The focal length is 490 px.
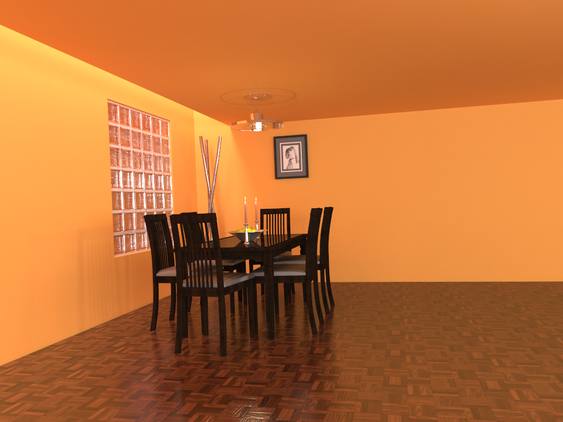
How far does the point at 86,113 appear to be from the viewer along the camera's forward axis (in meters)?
3.54

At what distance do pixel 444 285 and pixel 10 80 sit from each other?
3.90 m

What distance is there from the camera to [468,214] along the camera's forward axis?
4784 millimetres

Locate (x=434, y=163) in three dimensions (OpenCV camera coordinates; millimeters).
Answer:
(1523, -473, 4850)

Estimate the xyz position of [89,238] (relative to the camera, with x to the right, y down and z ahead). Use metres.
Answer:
(-1.39, 0.20, 3.52)

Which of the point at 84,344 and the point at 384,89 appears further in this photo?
the point at 384,89

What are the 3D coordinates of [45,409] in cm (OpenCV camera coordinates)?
(-100, 84, 207)

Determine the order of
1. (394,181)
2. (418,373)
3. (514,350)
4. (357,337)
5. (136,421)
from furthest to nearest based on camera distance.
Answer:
(394,181)
(357,337)
(514,350)
(418,373)
(136,421)

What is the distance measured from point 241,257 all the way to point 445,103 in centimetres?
264

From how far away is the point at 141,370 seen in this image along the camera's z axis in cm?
254

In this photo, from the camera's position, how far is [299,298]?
4.28 metres

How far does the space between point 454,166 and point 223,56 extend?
2.86 meters

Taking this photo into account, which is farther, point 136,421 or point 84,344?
point 84,344

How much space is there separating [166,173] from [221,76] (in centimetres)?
175

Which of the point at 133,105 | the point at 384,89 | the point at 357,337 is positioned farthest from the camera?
the point at 133,105

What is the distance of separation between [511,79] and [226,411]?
319cm

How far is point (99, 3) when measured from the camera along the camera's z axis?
6.76 feet

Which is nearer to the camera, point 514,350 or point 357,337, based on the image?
point 514,350

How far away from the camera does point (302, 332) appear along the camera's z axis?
316 centimetres

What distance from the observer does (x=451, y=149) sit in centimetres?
481

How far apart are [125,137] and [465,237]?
3.32 m

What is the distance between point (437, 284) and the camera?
469 cm

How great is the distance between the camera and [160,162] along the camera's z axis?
4672 millimetres
